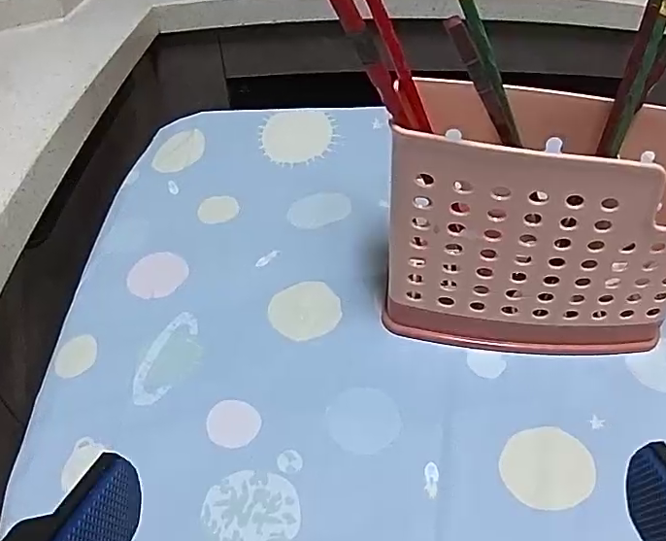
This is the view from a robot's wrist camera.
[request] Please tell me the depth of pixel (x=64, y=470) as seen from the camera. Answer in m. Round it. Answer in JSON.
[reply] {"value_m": 0.30}
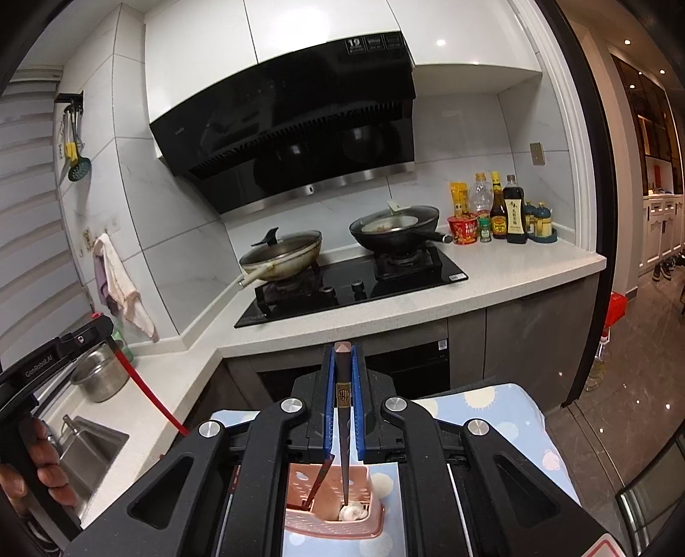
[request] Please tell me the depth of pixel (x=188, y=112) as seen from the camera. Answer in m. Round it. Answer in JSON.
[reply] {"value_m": 0.62}
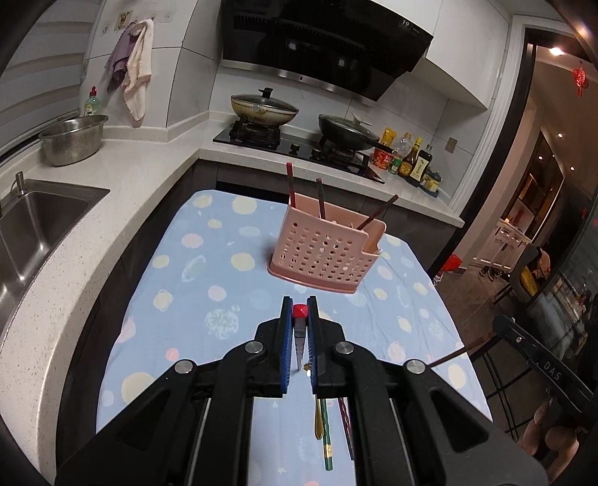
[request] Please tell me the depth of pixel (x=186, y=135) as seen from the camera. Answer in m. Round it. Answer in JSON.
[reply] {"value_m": 0.78}
